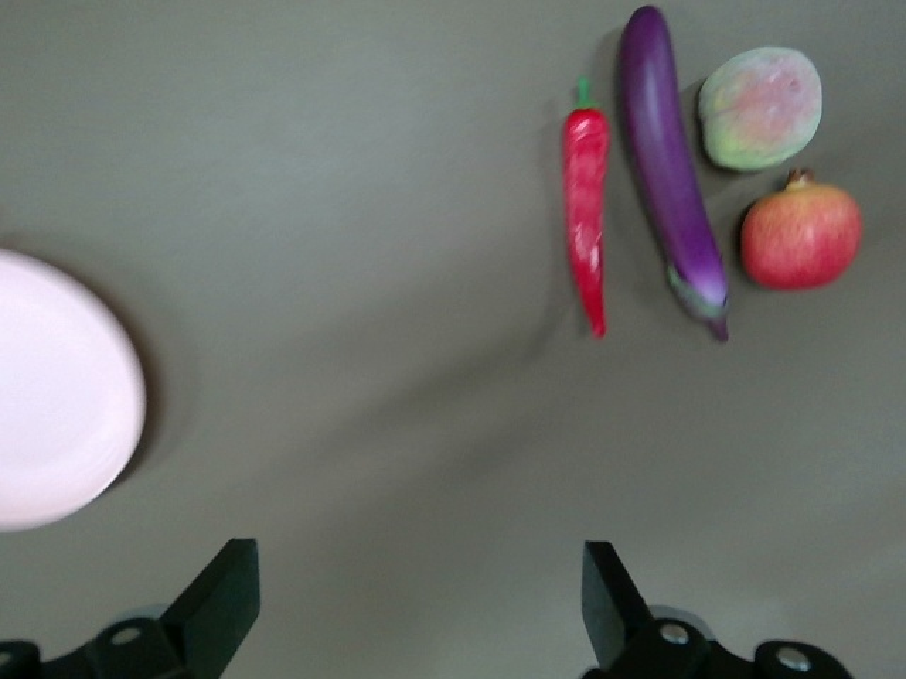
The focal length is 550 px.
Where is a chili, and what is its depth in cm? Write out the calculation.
Pixel: (585, 219)
Opposite edges: (586, 81), (586, 316)
Apparent size = 316 − 81 = 235 px
Actual size ≈ 16.8 cm
Distance = focal length × actual size ÷ apparent size = 550 × 16.8 ÷ 235 = 39.3 cm
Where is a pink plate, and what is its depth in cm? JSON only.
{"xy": [57, 389], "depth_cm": 39.5}
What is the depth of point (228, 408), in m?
0.422
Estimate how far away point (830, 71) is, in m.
0.410
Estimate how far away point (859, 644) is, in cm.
54.5
